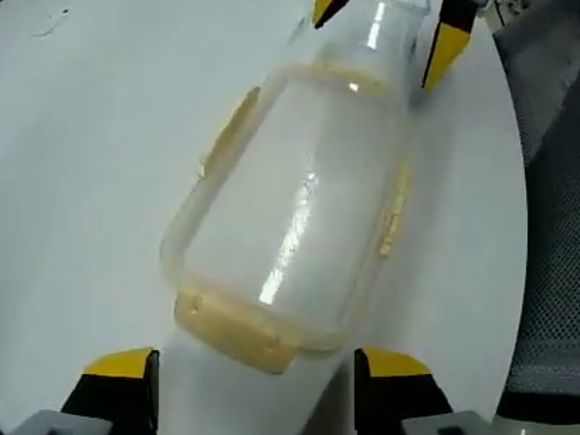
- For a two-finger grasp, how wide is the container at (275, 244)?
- 12.3 cm
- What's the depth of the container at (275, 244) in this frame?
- 16.1 cm
